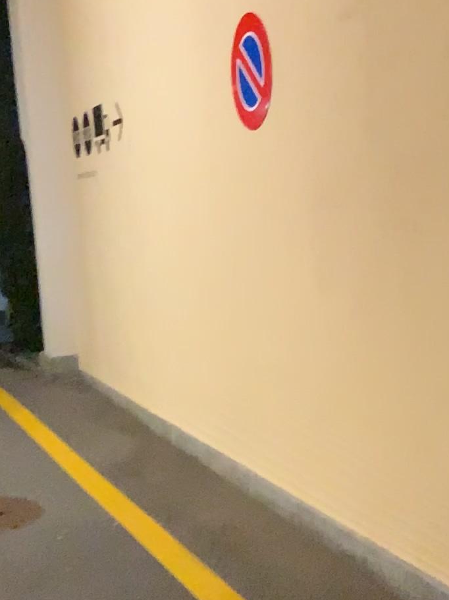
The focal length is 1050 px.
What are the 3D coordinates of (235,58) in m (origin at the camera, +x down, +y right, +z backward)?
(-1.12, 0.04, -5.02)

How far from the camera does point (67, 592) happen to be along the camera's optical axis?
13.1 feet

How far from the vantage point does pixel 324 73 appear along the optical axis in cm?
416

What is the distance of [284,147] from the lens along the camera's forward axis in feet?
15.1

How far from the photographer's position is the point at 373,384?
402 cm

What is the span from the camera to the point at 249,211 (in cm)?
508

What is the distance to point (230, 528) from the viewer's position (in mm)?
4668

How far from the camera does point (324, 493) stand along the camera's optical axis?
4.55 metres

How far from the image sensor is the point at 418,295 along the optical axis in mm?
3645

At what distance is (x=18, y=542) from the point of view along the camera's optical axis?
15.1 ft
